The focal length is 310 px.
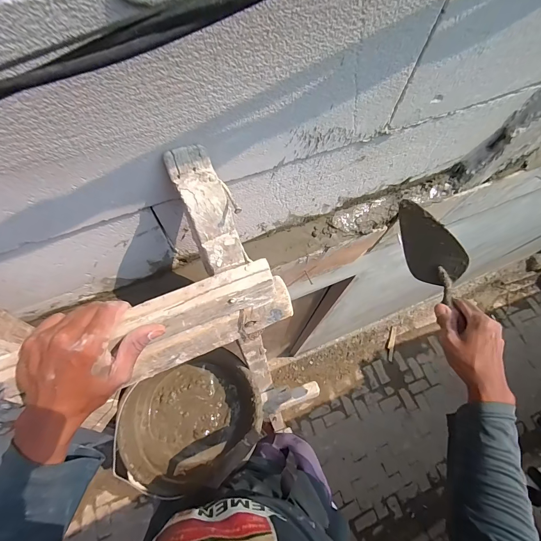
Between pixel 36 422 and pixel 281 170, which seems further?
pixel 281 170

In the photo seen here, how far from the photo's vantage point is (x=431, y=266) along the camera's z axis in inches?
20.12

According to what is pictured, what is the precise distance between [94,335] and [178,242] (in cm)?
17.8

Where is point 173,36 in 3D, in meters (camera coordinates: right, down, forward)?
(-0.053, -0.127, 0.168)

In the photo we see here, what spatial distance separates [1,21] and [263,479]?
23.00 inches

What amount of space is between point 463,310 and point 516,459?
0.620 feet

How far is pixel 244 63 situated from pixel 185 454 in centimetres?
64.8

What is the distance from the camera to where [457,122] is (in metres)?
0.440

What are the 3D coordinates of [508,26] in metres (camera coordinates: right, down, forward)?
(0.244, -0.250, 0.318)

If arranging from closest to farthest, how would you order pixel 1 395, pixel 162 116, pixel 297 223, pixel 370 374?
pixel 162 116 → pixel 1 395 → pixel 297 223 → pixel 370 374

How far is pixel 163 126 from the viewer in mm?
260

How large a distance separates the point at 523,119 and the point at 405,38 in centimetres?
35.5

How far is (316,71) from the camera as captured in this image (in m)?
0.271

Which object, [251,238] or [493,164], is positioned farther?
[493,164]

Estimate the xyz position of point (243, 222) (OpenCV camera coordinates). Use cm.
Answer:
(-4.0, -7.1, 45.8)

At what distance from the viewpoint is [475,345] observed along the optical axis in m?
0.423

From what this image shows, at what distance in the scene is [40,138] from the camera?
228 millimetres

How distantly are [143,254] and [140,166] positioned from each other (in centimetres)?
16.5

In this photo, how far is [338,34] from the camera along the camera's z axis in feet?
0.811

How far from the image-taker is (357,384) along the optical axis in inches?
104.51

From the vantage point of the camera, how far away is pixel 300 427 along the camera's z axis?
2497 millimetres

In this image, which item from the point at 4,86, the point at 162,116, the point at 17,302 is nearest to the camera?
the point at 4,86

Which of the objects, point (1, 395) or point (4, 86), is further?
point (1, 395)
